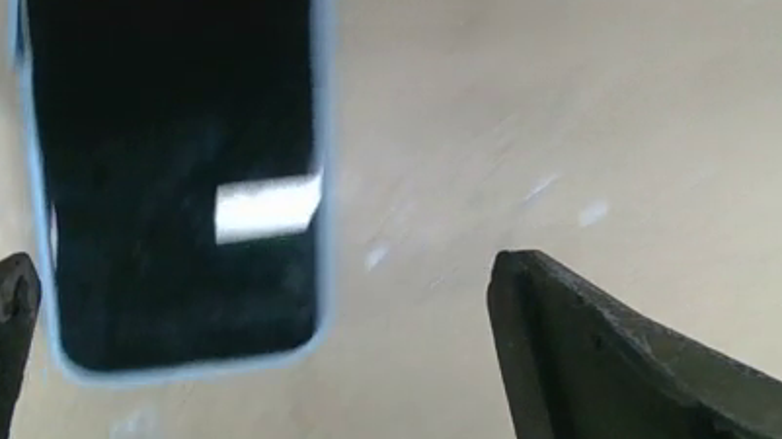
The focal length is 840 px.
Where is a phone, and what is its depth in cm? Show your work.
Location: (168, 80)
Endpoints: (18, 74), (330, 74)
Size in the image = 330 - 18 = 312 px
True size: about 7.5 cm
Depth = focal length * true size / size in the image = 840 * 7.5 / 312 = 20.2 cm
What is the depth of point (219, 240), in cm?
21.7
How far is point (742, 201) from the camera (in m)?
0.27
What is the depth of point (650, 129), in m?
0.25
